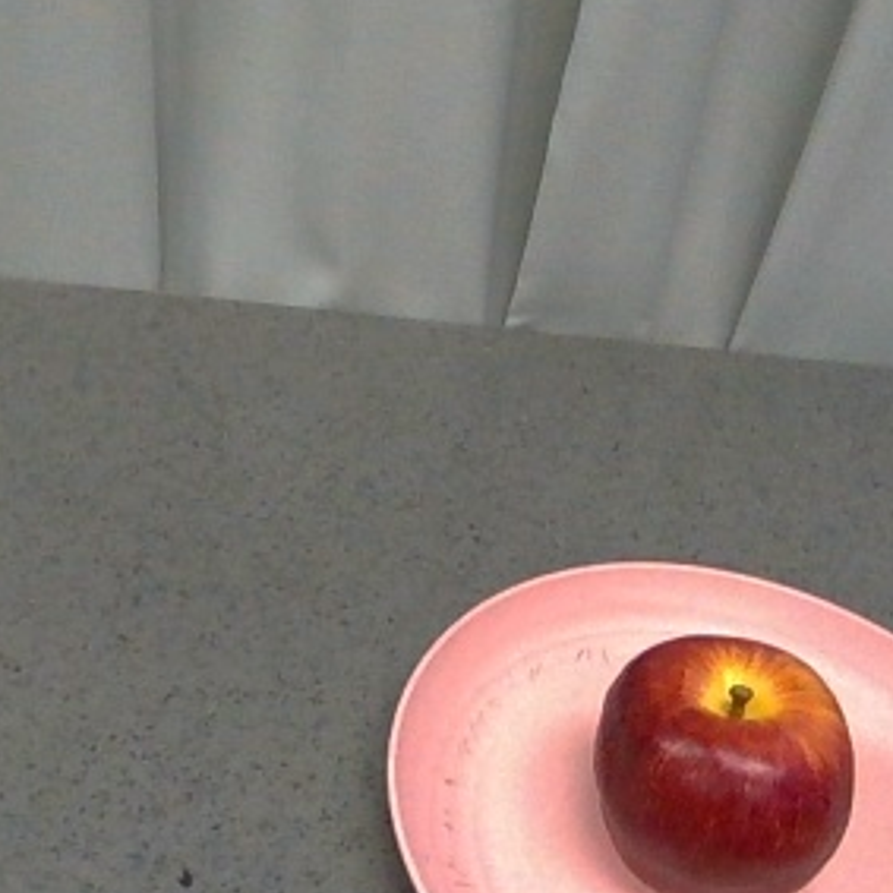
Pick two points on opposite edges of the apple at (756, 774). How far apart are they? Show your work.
True span: about 7.4 cm
Endpoints: (594, 774), (853, 774)
Apparent span = 853 - 594 = 259 px
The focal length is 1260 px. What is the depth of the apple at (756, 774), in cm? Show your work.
Depth = focal length * true span / apparent span = 1260 * 7.4 / 259 = 36.0 cm
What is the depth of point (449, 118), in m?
0.661
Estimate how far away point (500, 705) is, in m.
0.466
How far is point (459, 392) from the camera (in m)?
0.666
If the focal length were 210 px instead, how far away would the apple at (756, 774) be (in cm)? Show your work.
Depth = focal length * true span / apparent span = 210 * 7.4 / 259 = 6.0 cm
